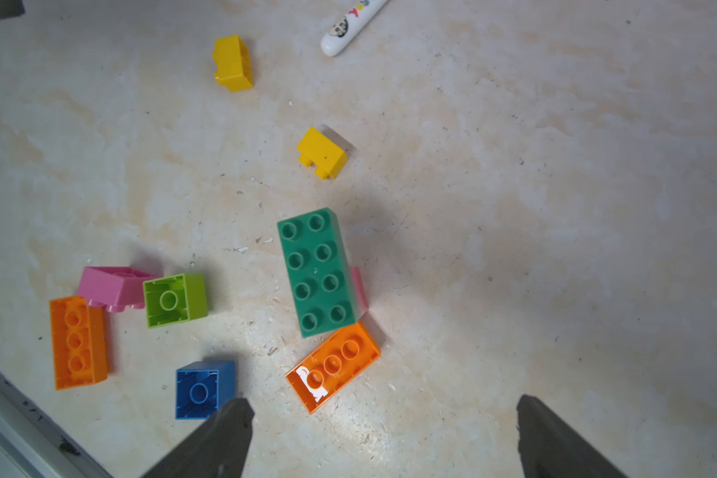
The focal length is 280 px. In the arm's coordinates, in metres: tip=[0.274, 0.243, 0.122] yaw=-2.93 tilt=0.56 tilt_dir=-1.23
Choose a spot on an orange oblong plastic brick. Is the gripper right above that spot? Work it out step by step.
Orange oblong plastic brick: pixel (347, 352)
Where the gripper would land: (398, 333)
Gap right in the image ~ -0.035 m
Gap up in the image ~ -0.012 m
Image right, in the arm's axes = (cos(yaw), sin(yaw)) = (cos(-2.93), sin(-2.93)) = (-0.978, -0.210)
Image up, in the arm's axes = (-sin(yaw), cos(yaw)) = (0.210, -0.978)
Move = gap right * image right + gap up * image up = -0.035 * (-0.978, -0.210) + (-0.012) * (0.210, -0.978) = (0.032, 0.019) m
New position = tip + move = (0.274, 0.243) + (0.032, 0.019) = (0.306, 0.262) m
Distance to move = sqrt(0.032**2 + 0.019**2) = 0.037 m
Lined up (within 0.02 m)? 0.037 >= 0.02, so no
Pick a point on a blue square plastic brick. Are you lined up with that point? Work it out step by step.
Blue square plastic brick: pixel (206, 378)
Where the gripper would land: (398, 333)
Gap right in the image ~ -0.138 m
Gap up in the image ~ -0.031 m
Image right, in the arm's axes = (cos(yaw), sin(yaw)) = (cos(-2.93), sin(-2.93)) = (-0.978, -0.210)
Image up, in the arm's axes = (-sin(yaw), cos(yaw)) = (0.210, -0.978)
Move = gap right * image right + gap up * image up = -0.138 * (-0.978, -0.210) + (-0.031) * (0.210, -0.978) = (0.128, 0.059) m
New position = tip + move = (0.274, 0.243) + (0.128, 0.059) = (0.402, 0.302) m
Distance to move = sqrt(0.128**2 + 0.059**2) = 0.141 m
Lined up (within 0.02 m)? 0.141 >= 0.02, so no
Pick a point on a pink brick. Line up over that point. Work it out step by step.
Pink brick: pixel (110, 287)
Where the gripper would land: (398, 333)
Gap right in the image ~ -0.197 m
Gap up in the image ~ 0.031 m
Image right, in the arm's axes = (cos(yaw), sin(yaw)) = (cos(-2.93), sin(-2.93)) = (-0.978, -0.210)
Image up, in the arm's axes = (-sin(yaw), cos(yaw)) = (0.210, -0.978)
Move = gap right * image right + gap up * image up = -0.197 * (-0.978, -0.210) + 0.031 * (0.210, -0.978) = (0.199, 0.011) m
New position = tip + move = (0.274, 0.243) + (0.199, 0.011) = (0.473, 0.254) m
Distance to move = sqrt(0.199**2 + 0.011**2) = 0.199 m
Lined up to begin with (within 0.02 m)? 0.199 >= 0.02, so no
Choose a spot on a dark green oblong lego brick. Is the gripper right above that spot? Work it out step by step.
Dark green oblong lego brick: pixel (314, 254)
Where the gripper would land: (398, 333)
Gap right in the image ~ -0.045 m
Gap up in the image ~ 0.051 m
Image right, in the arm's axes = (cos(yaw), sin(yaw)) = (cos(-2.93), sin(-2.93)) = (-0.978, -0.210)
Image up, in the arm's axes = (-sin(yaw), cos(yaw)) = (0.210, -0.978)
Move = gap right * image right + gap up * image up = -0.045 * (-0.978, -0.210) + 0.051 * (0.210, -0.978) = (0.055, -0.040) m
New position = tip + move = (0.274, 0.243) + (0.055, -0.040) = (0.329, 0.203) m
Distance to move = sqrt(0.055**2 + (-0.040)**2) = 0.068 m
Lined up (within 0.02 m)? 0.068 >= 0.02, so no
